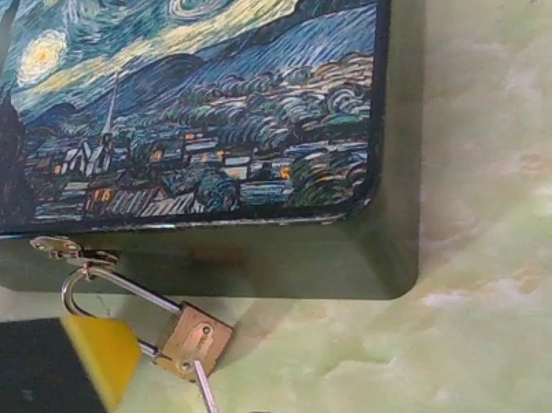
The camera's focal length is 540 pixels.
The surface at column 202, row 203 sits 168 mm from the camera.
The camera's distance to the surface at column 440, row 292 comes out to 214 mm.
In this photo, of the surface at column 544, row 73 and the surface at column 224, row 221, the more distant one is the surface at column 544, row 73.
